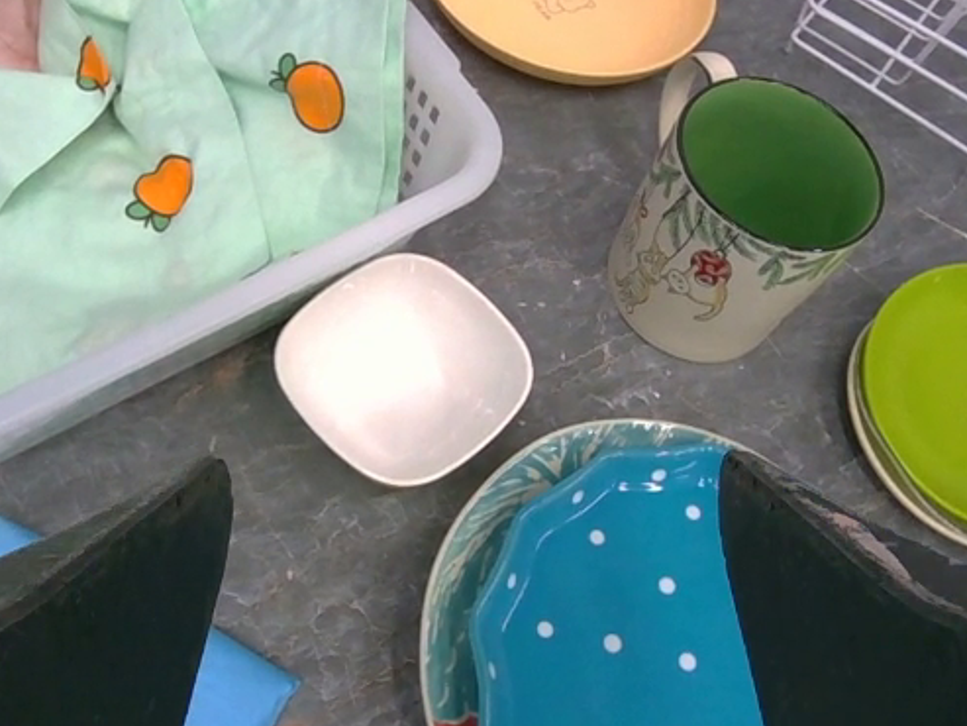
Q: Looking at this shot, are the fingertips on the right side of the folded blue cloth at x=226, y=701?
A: yes
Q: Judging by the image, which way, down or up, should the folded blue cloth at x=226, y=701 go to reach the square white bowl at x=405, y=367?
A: up
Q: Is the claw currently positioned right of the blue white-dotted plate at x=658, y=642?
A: no
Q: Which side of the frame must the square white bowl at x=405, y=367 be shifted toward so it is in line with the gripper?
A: right
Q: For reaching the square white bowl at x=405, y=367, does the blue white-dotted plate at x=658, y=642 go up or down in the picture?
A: up
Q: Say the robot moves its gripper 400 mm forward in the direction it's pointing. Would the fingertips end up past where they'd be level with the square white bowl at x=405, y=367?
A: yes
